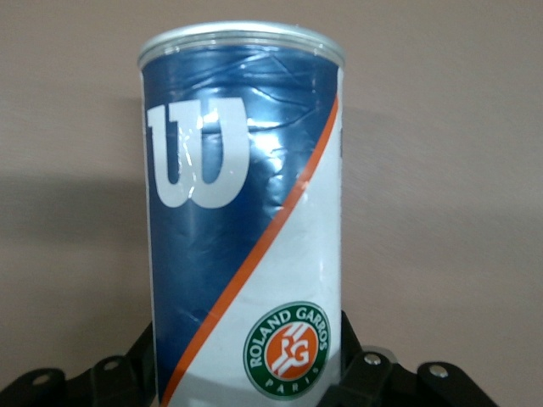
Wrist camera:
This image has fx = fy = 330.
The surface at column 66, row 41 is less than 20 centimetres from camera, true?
yes
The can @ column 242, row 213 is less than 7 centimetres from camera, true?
no
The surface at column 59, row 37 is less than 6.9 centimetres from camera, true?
no
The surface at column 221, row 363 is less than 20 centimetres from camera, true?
yes
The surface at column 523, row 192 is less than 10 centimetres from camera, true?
no
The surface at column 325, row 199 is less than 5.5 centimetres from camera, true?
no
